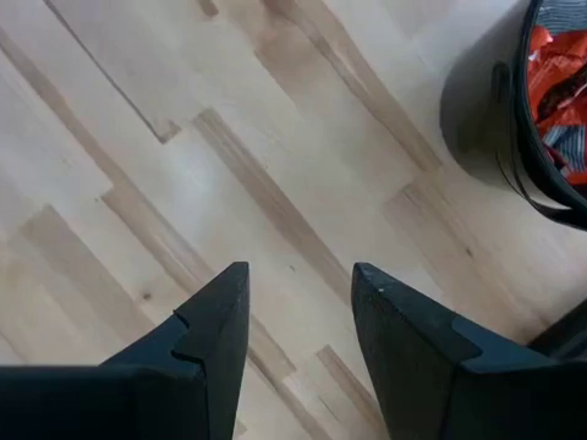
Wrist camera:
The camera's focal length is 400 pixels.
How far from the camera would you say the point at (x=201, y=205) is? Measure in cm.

Its depth is about 27.5 centimetres.

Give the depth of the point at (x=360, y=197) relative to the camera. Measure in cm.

It's roughly 28.3 centimetres from the lens.

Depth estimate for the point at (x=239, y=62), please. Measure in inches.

About 10.5 inches from the camera.

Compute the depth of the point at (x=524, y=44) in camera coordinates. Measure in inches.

About 6.5 inches from the camera.

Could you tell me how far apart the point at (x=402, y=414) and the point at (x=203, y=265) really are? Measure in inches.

Estimated: 8.5 inches.

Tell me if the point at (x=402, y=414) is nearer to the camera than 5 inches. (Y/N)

Y.

